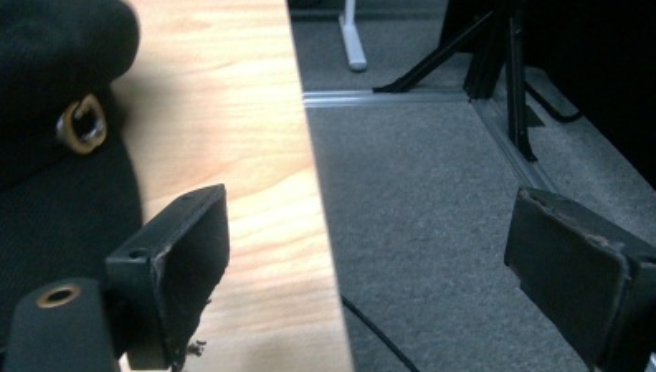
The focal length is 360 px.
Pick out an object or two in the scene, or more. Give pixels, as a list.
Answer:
- brass eyelet (81,123)

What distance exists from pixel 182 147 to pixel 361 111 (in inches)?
43.43

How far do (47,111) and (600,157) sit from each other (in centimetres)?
135.5

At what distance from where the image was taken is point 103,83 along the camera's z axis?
142mm

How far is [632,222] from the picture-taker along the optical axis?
3.037ft

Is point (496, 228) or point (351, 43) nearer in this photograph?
point (496, 228)

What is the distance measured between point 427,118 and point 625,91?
585 mm

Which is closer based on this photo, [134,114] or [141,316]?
[141,316]

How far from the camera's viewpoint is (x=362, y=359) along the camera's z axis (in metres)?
0.699

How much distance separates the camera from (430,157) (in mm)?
1081

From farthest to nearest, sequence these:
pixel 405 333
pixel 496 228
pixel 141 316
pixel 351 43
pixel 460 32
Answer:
pixel 351 43, pixel 460 32, pixel 496 228, pixel 405 333, pixel 141 316

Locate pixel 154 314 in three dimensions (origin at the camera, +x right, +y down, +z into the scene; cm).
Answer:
(-3.1, 2.3, 6.3)

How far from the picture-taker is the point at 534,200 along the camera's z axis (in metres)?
0.085

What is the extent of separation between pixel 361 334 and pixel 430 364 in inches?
5.64

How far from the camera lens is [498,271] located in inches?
32.20

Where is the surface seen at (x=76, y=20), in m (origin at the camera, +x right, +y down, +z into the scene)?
(-0.090, -0.060, 0.130)

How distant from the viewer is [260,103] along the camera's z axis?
207mm

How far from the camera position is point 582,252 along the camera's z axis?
0.069m
